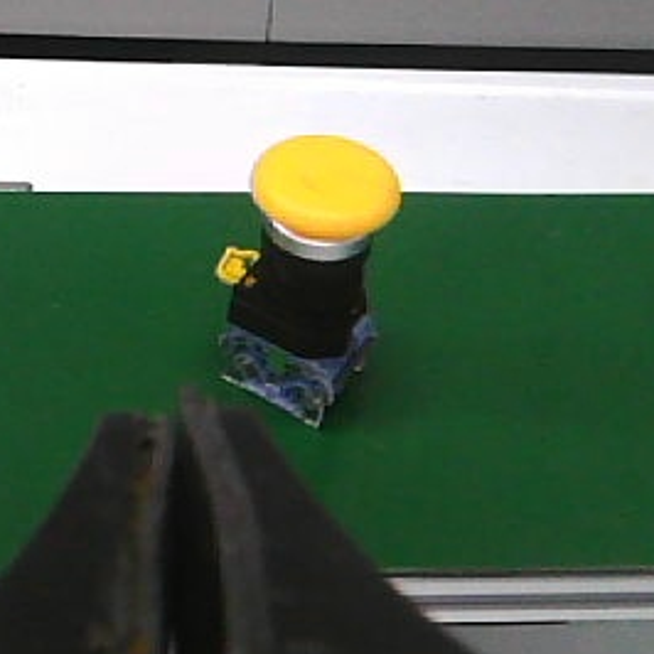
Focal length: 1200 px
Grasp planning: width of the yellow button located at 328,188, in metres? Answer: 0.037 metres
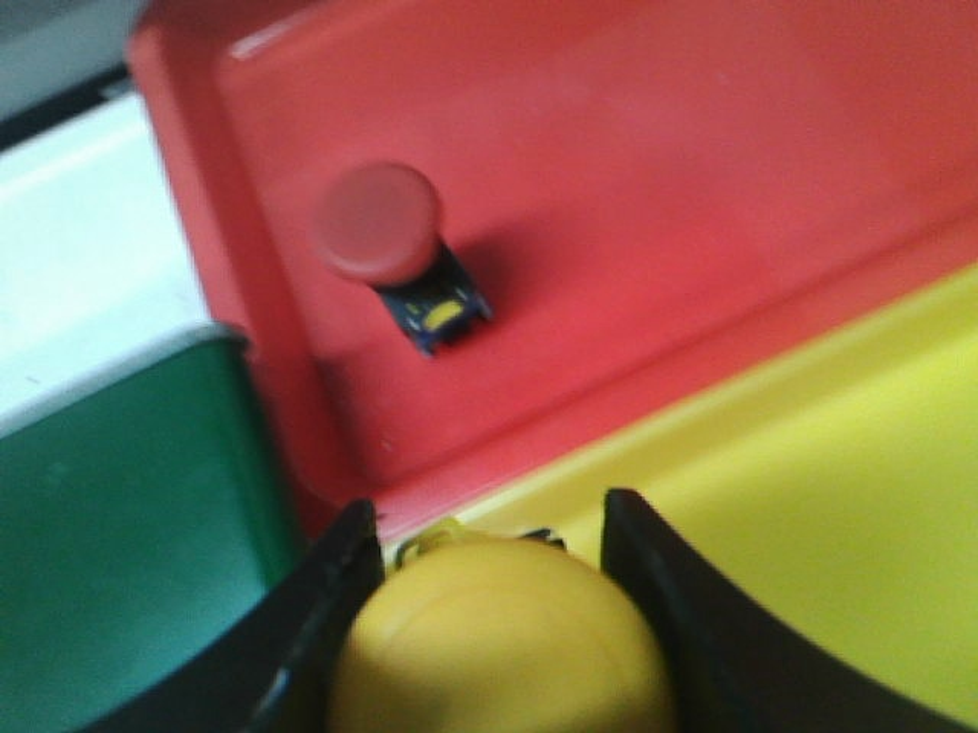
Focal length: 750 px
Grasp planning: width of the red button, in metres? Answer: 0.036 metres
